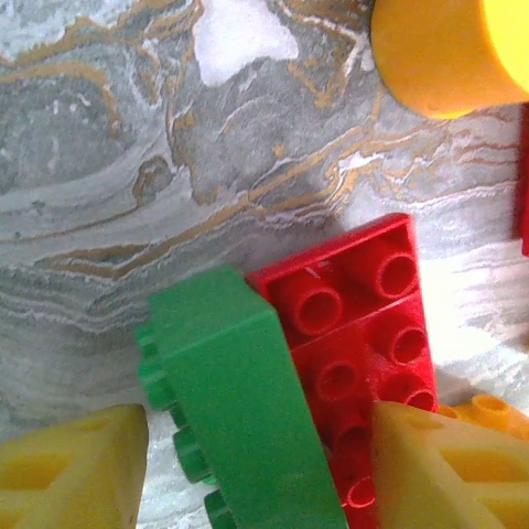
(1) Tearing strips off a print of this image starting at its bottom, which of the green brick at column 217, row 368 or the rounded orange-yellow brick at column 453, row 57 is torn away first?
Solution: The green brick
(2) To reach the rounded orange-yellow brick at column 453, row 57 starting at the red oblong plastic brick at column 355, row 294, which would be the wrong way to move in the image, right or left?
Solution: Left
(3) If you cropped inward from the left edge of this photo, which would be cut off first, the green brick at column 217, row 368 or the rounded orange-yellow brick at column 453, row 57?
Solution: The green brick
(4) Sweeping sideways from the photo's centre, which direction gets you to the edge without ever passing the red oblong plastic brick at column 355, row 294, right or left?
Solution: Left
